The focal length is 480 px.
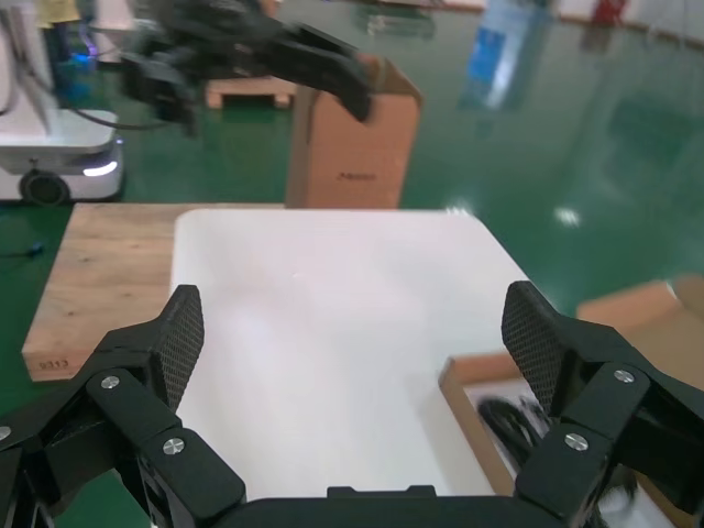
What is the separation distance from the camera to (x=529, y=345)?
0.441 feet

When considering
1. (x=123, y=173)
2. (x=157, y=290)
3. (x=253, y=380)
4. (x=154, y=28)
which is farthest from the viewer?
(x=123, y=173)

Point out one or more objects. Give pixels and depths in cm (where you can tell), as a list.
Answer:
- cable (507,424)
- wooden pallet (99,275): 151.7 cm
- tall cardboard box (347,143): 121.1 cm
- box wall (470,384): 59.8 cm

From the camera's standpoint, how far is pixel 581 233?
2378 mm

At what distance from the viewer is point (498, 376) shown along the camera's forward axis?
61.2cm

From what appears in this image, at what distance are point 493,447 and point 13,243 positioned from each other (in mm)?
1974

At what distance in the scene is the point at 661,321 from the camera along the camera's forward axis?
24.45 inches

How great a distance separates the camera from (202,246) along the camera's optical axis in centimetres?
75.6

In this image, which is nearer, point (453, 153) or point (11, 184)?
point (11, 184)

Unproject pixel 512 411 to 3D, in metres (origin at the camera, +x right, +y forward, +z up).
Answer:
(0.185, 0.564, -0.172)

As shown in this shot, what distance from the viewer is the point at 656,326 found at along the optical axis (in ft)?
2.03

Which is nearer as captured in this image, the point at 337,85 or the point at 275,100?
the point at 337,85

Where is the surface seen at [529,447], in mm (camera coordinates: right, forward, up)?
(192, 527, -199)

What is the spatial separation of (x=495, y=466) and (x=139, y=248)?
1.48 meters

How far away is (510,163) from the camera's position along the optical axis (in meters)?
2.91

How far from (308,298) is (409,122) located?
68.8 cm

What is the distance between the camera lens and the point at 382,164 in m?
1.27

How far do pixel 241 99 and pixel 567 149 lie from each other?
216.0cm
